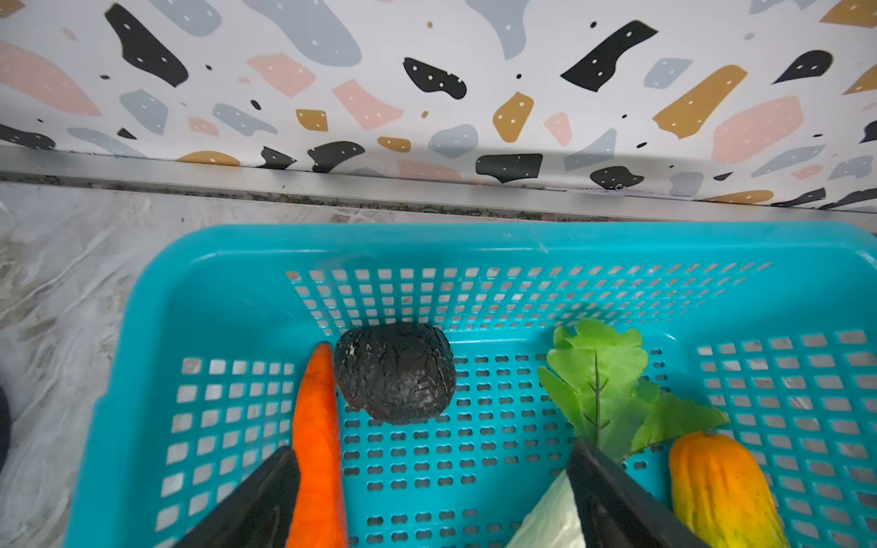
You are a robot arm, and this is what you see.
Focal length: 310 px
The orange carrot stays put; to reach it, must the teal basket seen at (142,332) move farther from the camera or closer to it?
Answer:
Farther
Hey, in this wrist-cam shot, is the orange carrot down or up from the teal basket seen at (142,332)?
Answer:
Down
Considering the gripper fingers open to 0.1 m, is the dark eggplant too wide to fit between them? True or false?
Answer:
False
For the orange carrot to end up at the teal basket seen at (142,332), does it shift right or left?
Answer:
Left
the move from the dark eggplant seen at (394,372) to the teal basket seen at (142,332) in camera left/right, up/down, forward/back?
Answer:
Left by 0.088 m, then up by 0.027 m, then back by 0.048 m
